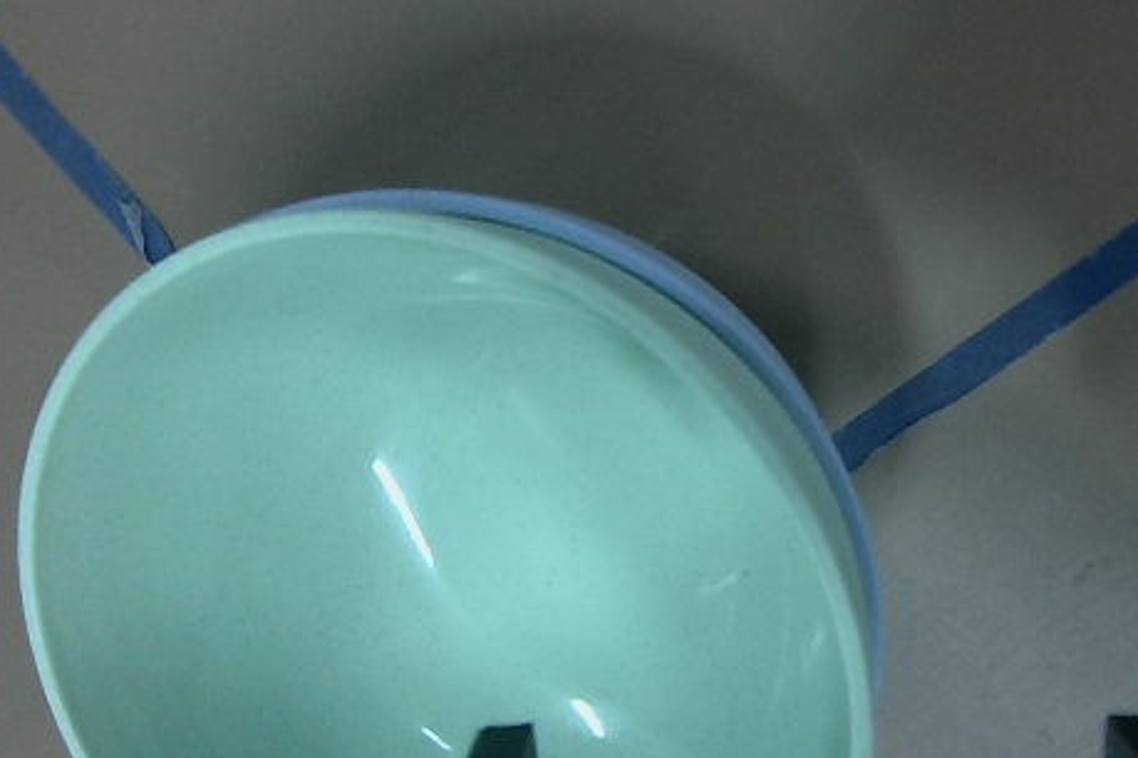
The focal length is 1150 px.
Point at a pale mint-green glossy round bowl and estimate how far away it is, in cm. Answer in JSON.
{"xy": [390, 484], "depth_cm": 25.5}
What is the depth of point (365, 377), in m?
0.24
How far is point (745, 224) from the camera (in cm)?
24.3
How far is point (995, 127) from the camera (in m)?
0.23
